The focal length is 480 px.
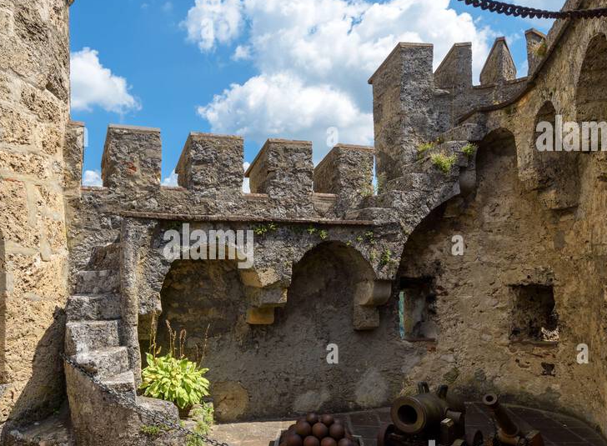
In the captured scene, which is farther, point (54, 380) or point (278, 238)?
point (278, 238)

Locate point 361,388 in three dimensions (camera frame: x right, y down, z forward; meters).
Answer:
(0.77, 2.32, 6.65)

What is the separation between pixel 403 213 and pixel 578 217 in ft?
6.45

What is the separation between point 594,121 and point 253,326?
4.15m

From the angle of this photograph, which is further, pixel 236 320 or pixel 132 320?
pixel 236 320

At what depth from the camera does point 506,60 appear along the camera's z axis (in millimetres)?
11901

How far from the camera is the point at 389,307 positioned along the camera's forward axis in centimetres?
703

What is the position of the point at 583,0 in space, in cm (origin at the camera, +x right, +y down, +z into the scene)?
(235, -189, 506)

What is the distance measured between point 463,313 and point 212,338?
3.66 metres

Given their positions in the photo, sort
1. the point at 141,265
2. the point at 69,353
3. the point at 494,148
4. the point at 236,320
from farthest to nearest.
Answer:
the point at 494,148
the point at 236,320
the point at 141,265
the point at 69,353

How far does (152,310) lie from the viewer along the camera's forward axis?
5.11m

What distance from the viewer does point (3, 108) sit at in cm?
417

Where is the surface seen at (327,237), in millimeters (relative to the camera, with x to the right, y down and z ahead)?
(253, 208, 6206)

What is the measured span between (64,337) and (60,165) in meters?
1.86

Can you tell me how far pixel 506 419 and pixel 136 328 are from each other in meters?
3.49

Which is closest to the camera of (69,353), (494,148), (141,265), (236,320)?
(69,353)

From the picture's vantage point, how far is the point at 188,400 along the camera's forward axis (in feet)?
14.7

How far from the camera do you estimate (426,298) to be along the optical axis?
7695 mm

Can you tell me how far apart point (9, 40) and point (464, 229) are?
6154mm

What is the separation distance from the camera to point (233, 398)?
5919 millimetres

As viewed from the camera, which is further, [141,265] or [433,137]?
[433,137]

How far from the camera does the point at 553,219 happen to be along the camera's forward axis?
278 inches

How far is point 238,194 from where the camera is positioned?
601 cm
